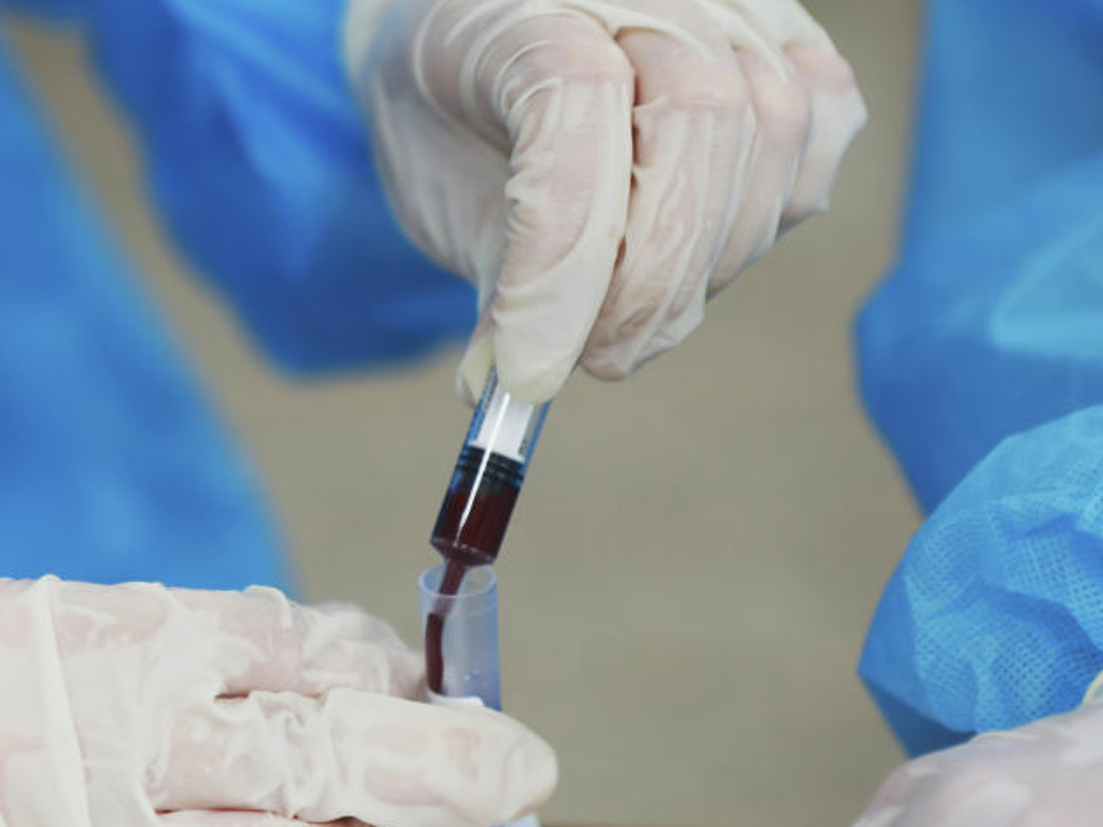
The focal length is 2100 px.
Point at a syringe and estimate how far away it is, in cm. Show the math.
Position in the image: (482, 499)
Edges: (429, 687), (509, 395)
Apparent span = √((509 - 429)² + (687 - 395)²) = 303 px
Real span ≈ 4.9 cm
Depth = focal length · real span / apparent span = 2100 · 4.9 / 303 = 34.0 cm
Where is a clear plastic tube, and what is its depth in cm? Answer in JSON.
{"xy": [471, 685], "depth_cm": 34.0}
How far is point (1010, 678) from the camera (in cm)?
32.6
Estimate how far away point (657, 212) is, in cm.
34.3
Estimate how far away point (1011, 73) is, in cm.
43.2
